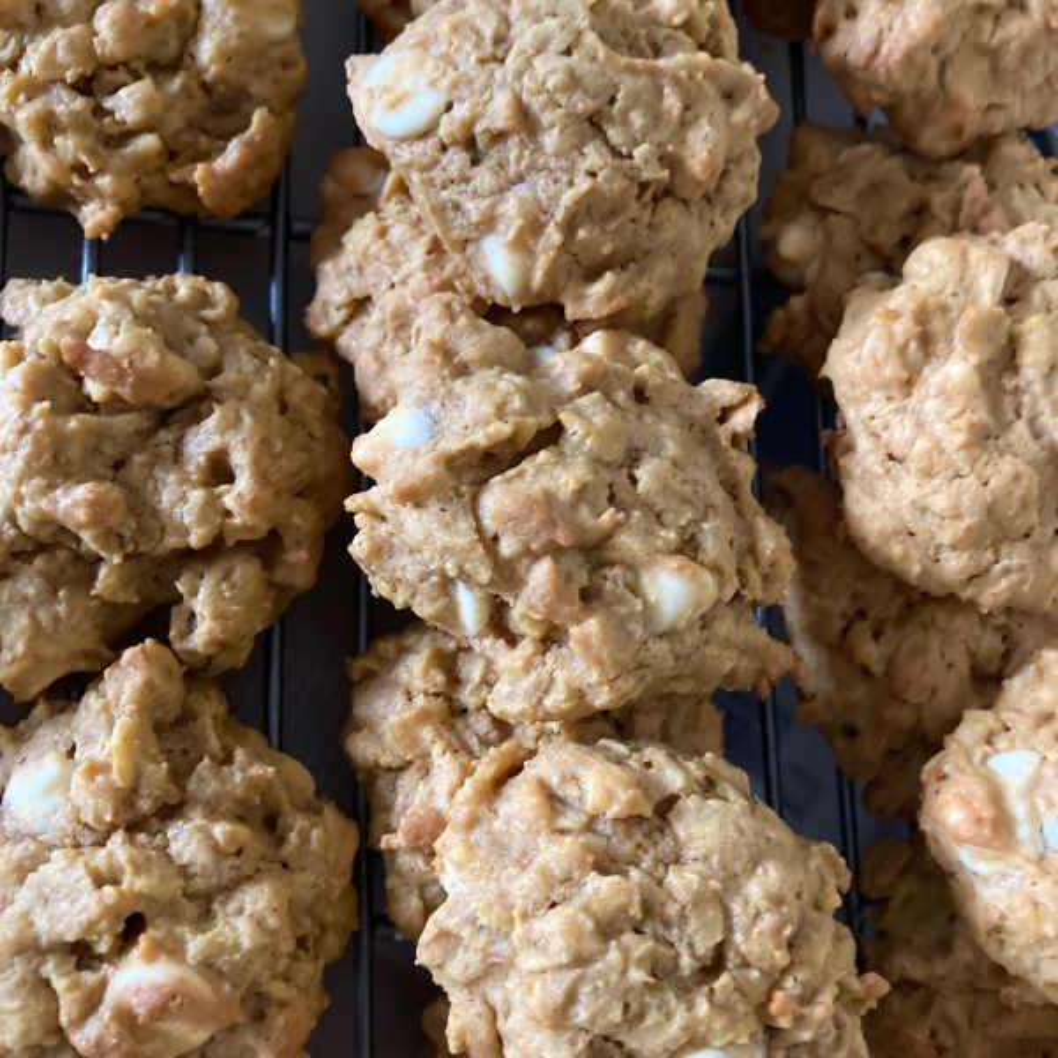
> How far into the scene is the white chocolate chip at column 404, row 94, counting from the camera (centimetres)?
22.3 cm.
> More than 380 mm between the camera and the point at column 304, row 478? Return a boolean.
False
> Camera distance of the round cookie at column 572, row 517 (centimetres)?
21.0 cm.
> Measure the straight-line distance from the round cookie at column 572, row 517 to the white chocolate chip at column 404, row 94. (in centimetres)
6.3 cm.
